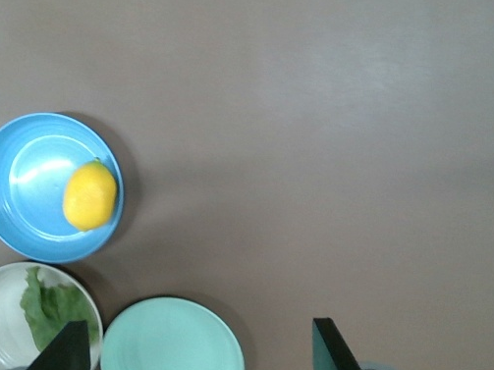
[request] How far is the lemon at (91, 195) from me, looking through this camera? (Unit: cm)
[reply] 45.1 centimetres.
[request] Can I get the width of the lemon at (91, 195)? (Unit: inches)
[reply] 3.0 inches.
